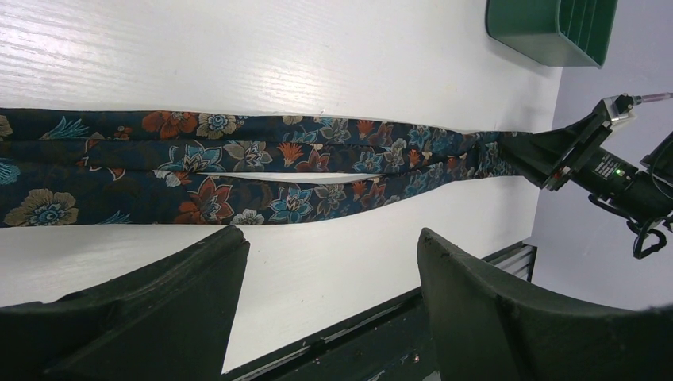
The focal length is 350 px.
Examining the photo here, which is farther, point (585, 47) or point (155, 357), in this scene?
point (585, 47)

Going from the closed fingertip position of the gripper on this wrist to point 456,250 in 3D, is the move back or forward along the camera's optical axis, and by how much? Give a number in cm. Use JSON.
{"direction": "back", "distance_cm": 3.7}

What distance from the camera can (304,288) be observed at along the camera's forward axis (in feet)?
0.951

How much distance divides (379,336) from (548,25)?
0.397 meters

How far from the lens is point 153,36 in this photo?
0.583 ft

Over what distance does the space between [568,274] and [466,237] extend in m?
0.408

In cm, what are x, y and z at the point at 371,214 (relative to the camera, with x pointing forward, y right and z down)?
(33.7, 3.0, 2.0)

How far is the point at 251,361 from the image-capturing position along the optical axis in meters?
0.265

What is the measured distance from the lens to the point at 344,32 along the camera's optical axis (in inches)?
10.64

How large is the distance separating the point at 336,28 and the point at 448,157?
0.212m

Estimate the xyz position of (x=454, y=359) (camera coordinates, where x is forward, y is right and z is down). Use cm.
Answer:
(9.8, 3.3, 4.8)

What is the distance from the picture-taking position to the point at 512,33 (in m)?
0.415

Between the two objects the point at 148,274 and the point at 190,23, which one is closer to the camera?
the point at 148,274

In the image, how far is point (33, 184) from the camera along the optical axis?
14.9cm

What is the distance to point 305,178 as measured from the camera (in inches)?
10.61

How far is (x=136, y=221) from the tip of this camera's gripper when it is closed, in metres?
0.111

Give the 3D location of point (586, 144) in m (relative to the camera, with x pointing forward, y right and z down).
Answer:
(0.442, 0.318, -0.066)

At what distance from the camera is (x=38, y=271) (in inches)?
6.36

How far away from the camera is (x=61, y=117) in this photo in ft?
0.508

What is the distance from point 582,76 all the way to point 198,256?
85.3 cm

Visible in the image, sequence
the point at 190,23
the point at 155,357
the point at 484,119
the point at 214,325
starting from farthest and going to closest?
the point at 484,119 > the point at 190,23 > the point at 214,325 > the point at 155,357

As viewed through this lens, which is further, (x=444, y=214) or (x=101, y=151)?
(x=444, y=214)

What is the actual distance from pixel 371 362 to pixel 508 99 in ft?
1.400

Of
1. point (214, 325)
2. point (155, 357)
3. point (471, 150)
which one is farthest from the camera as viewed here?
point (471, 150)

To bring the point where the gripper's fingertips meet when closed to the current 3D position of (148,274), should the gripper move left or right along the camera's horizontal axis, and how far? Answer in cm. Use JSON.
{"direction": "left", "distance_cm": 4.6}

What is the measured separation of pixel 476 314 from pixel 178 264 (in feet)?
0.266

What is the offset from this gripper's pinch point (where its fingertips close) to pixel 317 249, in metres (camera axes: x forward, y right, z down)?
(0.143, -0.015, 0.030)
